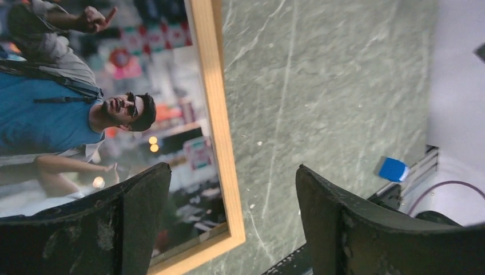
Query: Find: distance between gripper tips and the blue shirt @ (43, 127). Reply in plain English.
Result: From the end effector fingertips to the blue shirt @ (43, 127) it is 0.184 m.
